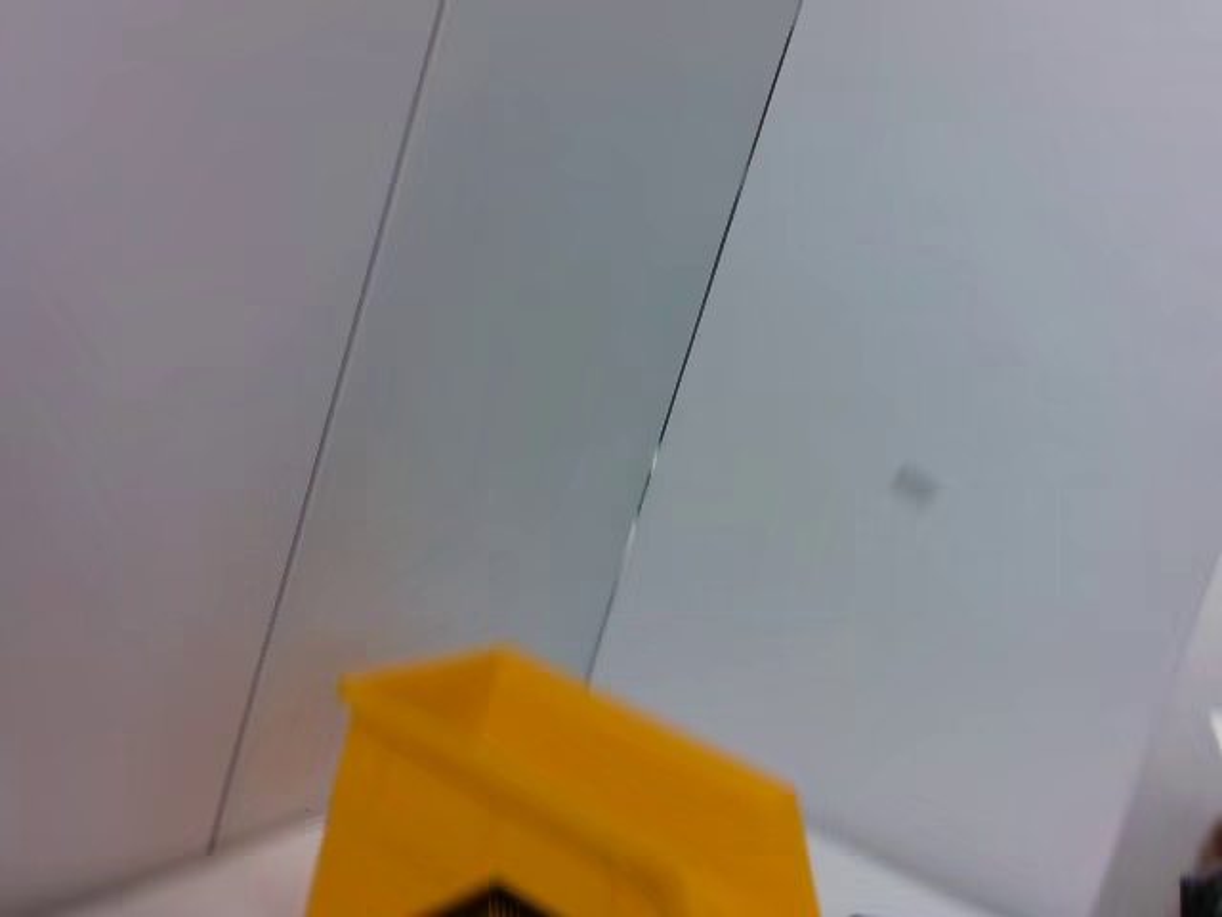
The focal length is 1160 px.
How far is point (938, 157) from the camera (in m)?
0.820
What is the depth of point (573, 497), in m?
0.811
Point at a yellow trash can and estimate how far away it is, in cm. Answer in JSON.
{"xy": [554, 803], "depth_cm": 48.3}
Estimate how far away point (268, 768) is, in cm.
60.7
